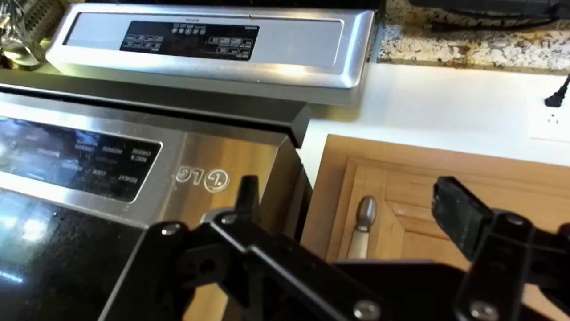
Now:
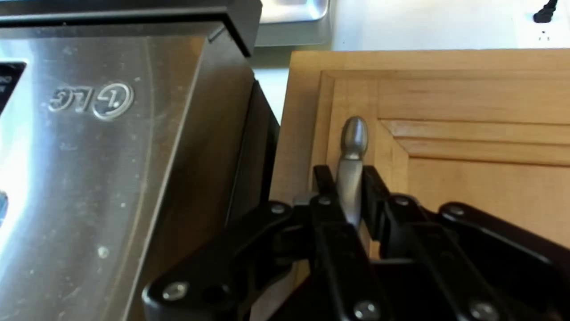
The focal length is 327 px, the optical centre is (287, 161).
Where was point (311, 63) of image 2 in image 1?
[341, 146]
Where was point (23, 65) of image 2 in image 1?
[159, 146]
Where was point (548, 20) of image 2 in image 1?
[558, 105]
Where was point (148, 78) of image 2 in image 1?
[239, 169]
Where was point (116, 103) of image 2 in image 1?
[219, 183]
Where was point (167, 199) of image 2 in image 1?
hidden
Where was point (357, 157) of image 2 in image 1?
[366, 229]
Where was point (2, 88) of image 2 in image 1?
[145, 159]
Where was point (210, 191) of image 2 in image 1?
hidden
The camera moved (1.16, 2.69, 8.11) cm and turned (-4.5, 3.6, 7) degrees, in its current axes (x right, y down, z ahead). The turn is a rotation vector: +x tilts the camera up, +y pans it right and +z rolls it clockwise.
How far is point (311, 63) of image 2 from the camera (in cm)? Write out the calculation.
Same point in image 1: (341, 146)
Lens distortion: small
Without the rotation = (341, 146) rotated by (4.5, -3.6, -7) degrees = (317, 115)
Disparity in y = 115 - 63 = 52 px
Pixels from centre = 115 - 161 = -46 px
Depth = (focal length * move down - pixels from centre * move ahead) / disparity = (327 * 2.69 - (-46) * 8.11) / 52 = (879.63 - (-373.06)) / 52 = 1252.69 / 52 = 24.1 cm
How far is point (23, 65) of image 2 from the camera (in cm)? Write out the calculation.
Same point in image 1: (159, 146)
Lens distortion: small
Without the rotation = (159, 146) rotated by (4.5, -3.6, -7) degrees = (132, 137)
Disparity in x = 132 - 23 = 109 px
Pixels from centre = 132 - 287 = -155 px
Depth = (focal length * move right - pixels from centre * move ahead) / disparity = (327 * 1.16 - (-155) * 8.11) / 109 = (379.32 - (-1257.05)) / 109 = 1636.37 / 109 = 15.0 cm
